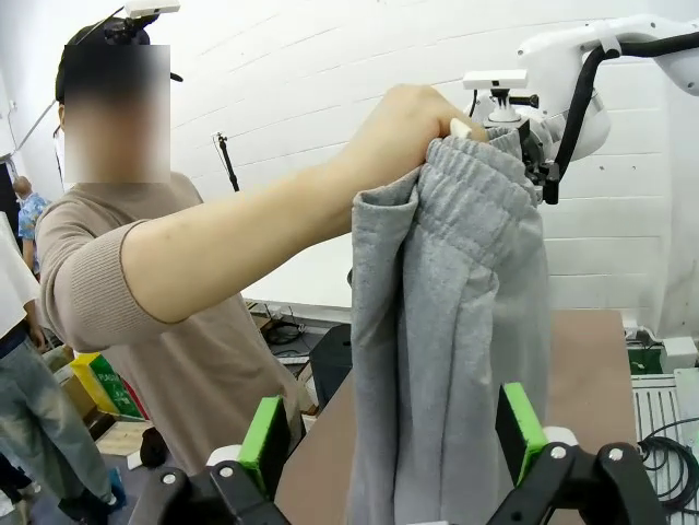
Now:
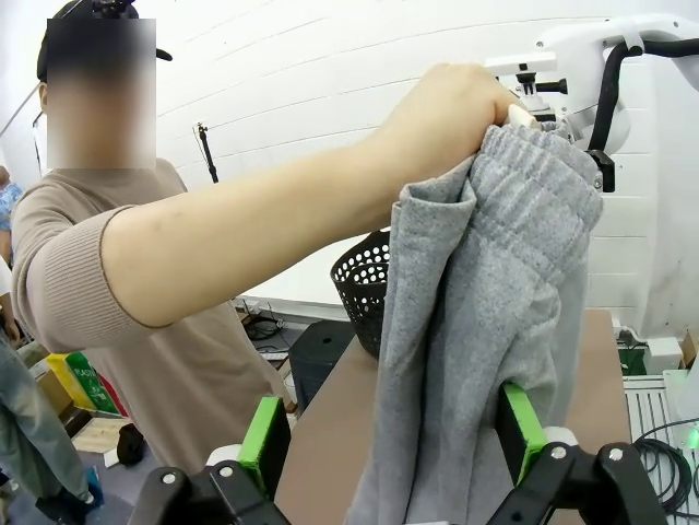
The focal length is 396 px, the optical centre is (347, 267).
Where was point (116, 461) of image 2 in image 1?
[139, 463]
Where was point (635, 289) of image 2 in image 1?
[650, 289]
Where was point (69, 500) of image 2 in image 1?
[92, 501]
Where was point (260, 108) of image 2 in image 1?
[278, 117]
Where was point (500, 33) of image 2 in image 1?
[510, 37]
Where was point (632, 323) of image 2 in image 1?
[649, 323]
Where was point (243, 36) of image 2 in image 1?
[258, 47]
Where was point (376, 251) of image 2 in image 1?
hidden
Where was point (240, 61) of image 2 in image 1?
[257, 72]
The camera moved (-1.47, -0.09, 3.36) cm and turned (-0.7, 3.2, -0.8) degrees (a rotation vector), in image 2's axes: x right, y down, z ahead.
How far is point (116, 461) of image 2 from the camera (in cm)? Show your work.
In image 1: (139, 463)
Lens distortion: too large to triangulate
Depth by eye ≈ 166.8 cm
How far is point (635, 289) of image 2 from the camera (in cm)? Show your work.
In image 1: (650, 289)
Lens distortion: too large to triangulate
Depth by eye ≈ 150.2 cm
